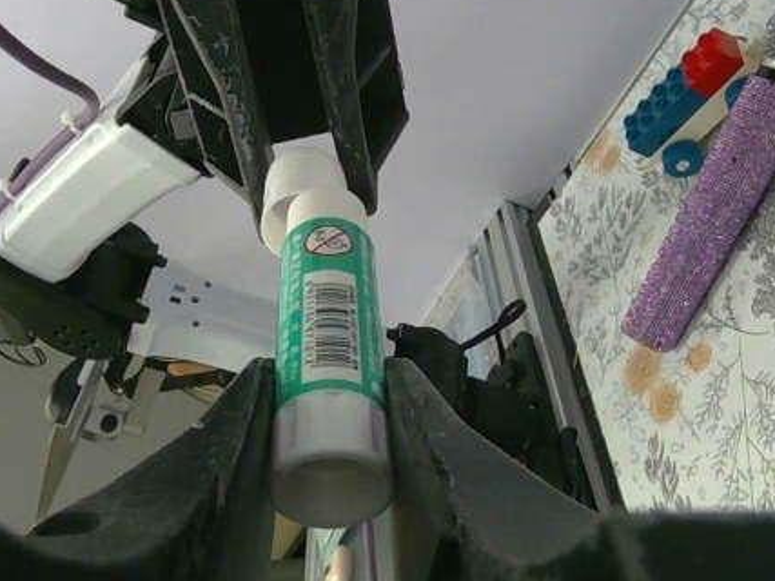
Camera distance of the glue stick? 0.115 metres.
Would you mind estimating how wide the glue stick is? 0.018 metres.
